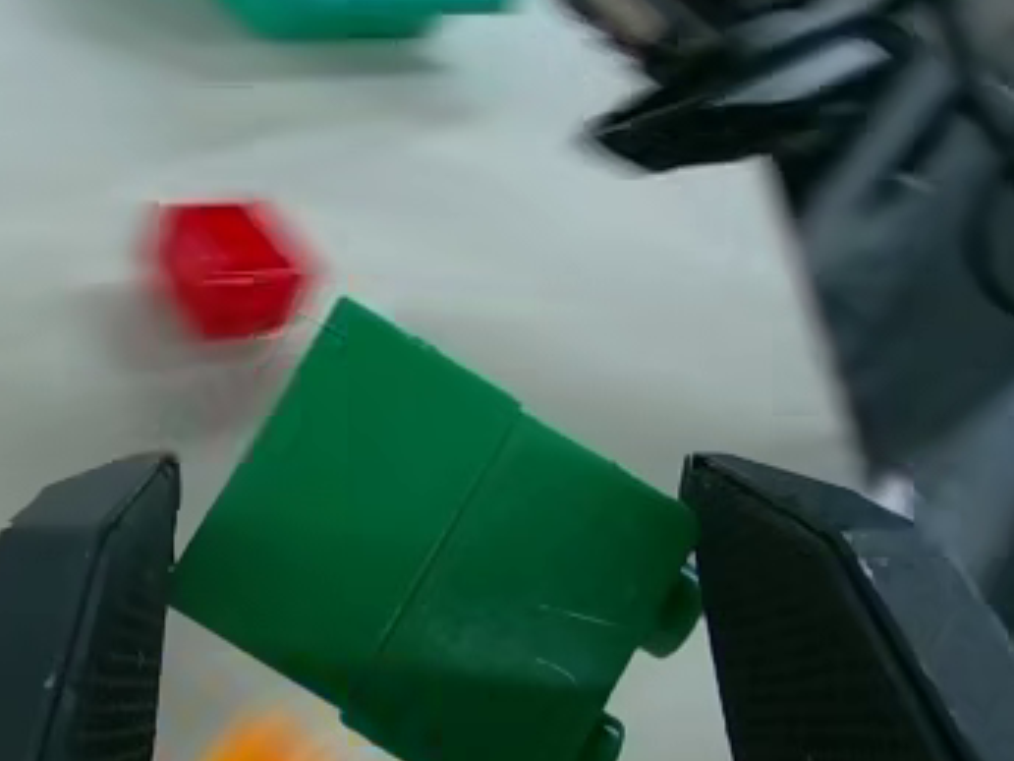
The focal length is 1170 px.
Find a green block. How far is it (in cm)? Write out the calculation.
Location: (440, 561)
Opposite edges: (248, 450), (617, 676)
Span in the image = sqrt((617 - 248)**2 + (676 - 450)**2) = 433 px
True span ~ 3.7 cm
Depth = focal length * true span / span in the image = 1170 * 3.7 / 433 = 10.0 cm
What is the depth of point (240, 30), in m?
0.417
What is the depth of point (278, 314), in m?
0.286
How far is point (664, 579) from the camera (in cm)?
10.0
